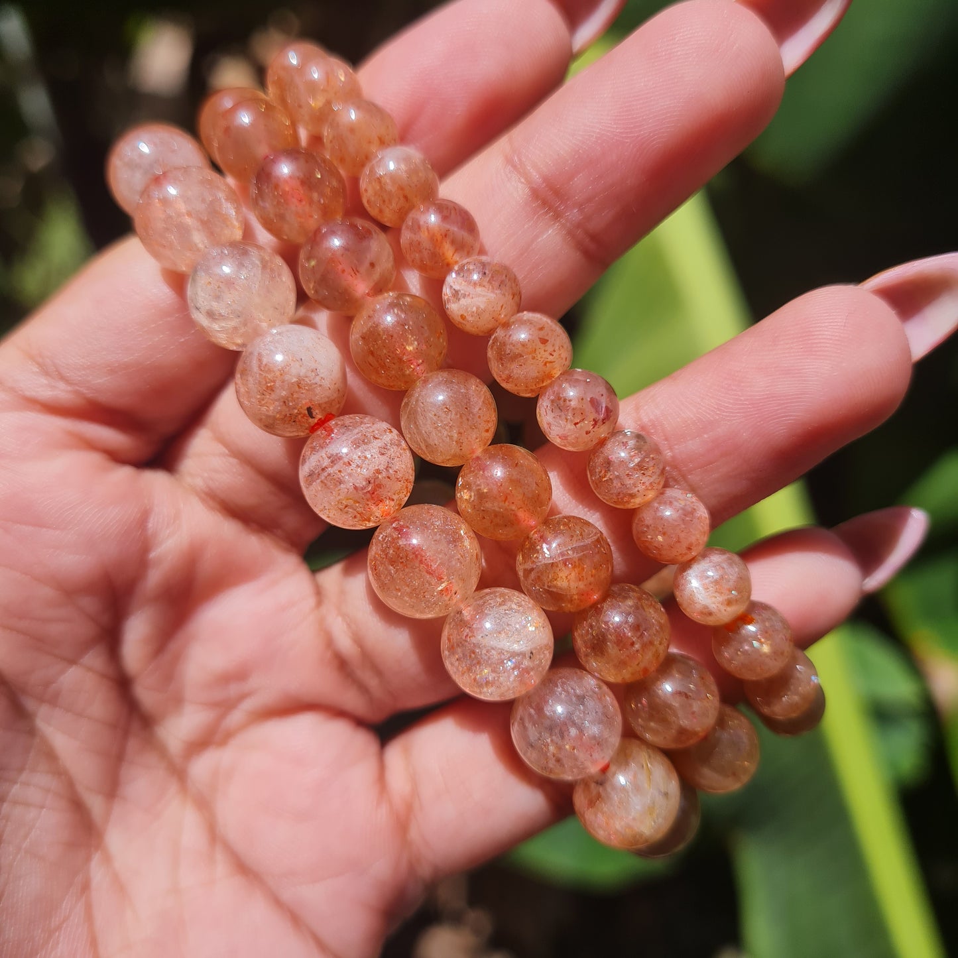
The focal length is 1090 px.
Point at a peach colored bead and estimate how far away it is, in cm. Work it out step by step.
Position in the image: (357, 471)
Endpoints: (300, 476), (413, 467)
Apparent size = √((413 - 300)² + (476 - 467)²) = 113 px
Real size ≈ 1.2 cm
Distance from the camera = focal length · real size / apparent size = 1090 · 1.2 / 113 = 11.6 cm
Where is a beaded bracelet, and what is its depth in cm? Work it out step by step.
Position in the image: (464, 433)
Endpoints: (205, 105), (728, 789)
Apparent size = √((728 - 205)² + (789 - 105)²) = 861 px
Real size ≈ 9.0 cm
Distance from the camera = focal length · real size / apparent size = 1090 · 9.0 / 861 = 11.4 cm
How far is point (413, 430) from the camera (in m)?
0.113
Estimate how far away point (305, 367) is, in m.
0.111
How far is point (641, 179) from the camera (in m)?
0.115
